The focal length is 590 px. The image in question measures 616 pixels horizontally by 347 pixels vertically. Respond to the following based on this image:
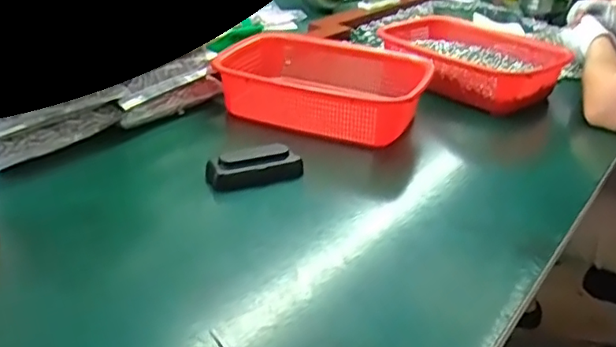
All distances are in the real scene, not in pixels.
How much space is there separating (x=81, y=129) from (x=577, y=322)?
1202 millimetres

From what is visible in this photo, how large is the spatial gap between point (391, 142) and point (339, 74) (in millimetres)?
203

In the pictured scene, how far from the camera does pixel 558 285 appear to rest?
1358 millimetres

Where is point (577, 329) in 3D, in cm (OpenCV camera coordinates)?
(63.4, 36.6, 138.6)

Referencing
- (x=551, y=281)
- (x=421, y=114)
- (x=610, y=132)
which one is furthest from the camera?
(x=551, y=281)

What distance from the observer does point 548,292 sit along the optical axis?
4.521 feet

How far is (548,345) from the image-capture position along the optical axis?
1418 millimetres

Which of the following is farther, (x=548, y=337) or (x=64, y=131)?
(x=548, y=337)

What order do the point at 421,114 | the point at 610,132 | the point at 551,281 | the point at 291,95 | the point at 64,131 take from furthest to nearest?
the point at 551,281
the point at 421,114
the point at 610,132
the point at 291,95
the point at 64,131

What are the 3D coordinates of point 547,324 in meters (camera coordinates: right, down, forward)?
(0.576, 0.362, 1.414)

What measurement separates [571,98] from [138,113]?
2.287ft

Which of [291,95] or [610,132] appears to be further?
[610,132]

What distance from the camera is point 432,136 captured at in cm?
98.8

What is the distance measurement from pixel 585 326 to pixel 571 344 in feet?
0.212

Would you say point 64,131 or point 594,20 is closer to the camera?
point 64,131

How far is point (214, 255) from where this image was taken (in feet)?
2.502

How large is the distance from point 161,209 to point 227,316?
0.163 meters

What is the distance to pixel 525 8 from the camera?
53.90 inches

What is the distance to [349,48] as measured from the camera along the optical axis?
0.894m

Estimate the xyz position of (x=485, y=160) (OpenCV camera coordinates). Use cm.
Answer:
(28.1, -2.1, 93.1)

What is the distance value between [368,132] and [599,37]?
0.509m

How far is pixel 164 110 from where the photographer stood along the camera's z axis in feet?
2.535

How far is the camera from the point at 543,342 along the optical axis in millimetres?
1429
